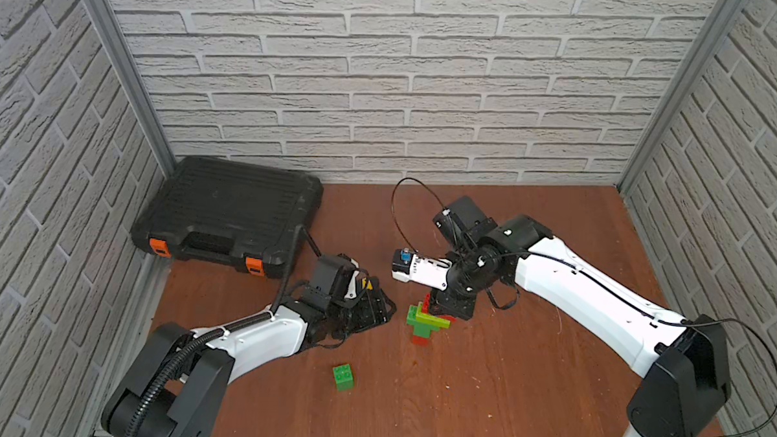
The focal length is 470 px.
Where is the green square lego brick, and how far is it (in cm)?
(343, 374), 87.4 cm
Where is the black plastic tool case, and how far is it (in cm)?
(250, 218), 107.5 cm
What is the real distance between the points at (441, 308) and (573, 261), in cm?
23.7
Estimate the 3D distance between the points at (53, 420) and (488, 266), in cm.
78.1
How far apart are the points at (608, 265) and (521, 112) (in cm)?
40.9
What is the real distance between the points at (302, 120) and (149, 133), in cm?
35.9
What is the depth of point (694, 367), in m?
0.513
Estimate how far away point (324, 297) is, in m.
0.724
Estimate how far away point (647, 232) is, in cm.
118.0
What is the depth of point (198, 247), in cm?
103.8
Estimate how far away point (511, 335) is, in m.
0.970
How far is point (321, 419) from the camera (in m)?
0.855
